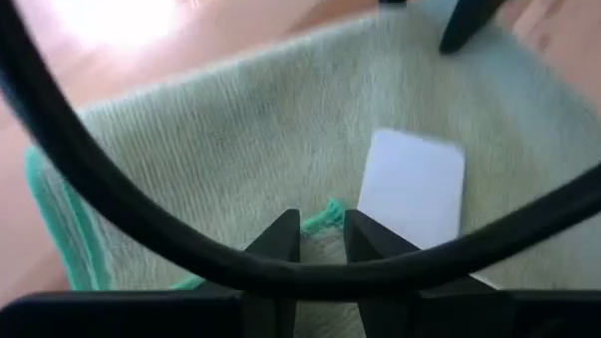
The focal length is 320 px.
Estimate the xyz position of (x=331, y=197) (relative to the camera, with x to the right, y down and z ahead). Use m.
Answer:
(0.012, 0.011, 0.128)

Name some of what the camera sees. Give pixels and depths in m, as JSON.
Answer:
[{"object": "white label", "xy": [415, 187], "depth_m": 0.131}]

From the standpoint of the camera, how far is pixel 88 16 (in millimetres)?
171

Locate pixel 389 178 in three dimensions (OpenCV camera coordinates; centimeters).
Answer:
(3.6, 0.4, 13.2)

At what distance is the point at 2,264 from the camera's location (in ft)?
0.41

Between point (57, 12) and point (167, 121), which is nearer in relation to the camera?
point (167, 121)

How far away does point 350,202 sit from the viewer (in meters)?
0.13

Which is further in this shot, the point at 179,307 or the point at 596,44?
the point at 596,44

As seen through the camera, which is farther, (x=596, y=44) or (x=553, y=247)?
(x=596, y=44)

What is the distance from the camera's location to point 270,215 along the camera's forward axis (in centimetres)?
12.5

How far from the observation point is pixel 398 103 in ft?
0.47

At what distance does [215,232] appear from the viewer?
122 millimetres

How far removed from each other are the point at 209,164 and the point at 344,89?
0.07 metres

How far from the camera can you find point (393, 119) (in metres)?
0.14

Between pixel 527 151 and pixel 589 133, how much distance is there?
29 mm

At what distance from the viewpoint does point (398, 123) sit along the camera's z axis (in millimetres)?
139

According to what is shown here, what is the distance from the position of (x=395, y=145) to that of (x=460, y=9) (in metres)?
0.07

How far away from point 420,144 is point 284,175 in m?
0.06
